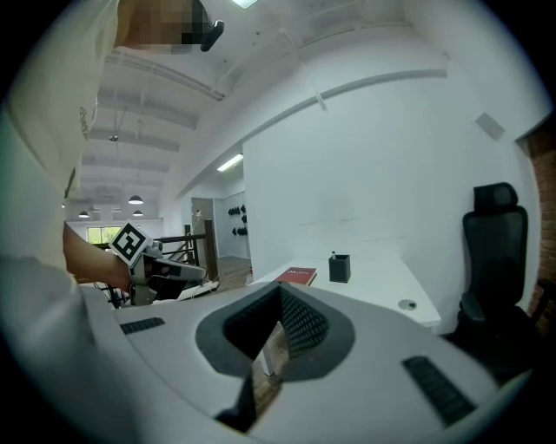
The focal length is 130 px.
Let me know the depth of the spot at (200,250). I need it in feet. Maybe 7.8 feet.
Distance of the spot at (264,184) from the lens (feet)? It's roughly 4.1 feet from the lens.
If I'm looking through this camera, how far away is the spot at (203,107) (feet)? Depth: 6.5 feet.
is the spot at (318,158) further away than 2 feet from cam yep
